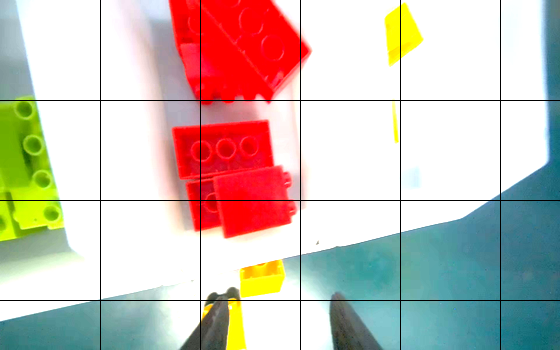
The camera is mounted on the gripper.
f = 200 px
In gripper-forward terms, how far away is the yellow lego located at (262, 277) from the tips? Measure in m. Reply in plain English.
The yellow lego located at (262, 277) lies ahead of the gripper tips, along the gripper axis, by 0.037 metres.

